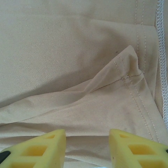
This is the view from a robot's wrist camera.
depth of the white-stitched hem at (163,70): 132 mm
the white-stitched hem at (163,70) L/R of the gripper: Right
hand-cam up/down offset from the gripper's centerline to the white-stitched hem at (163,70): Up 27 mm
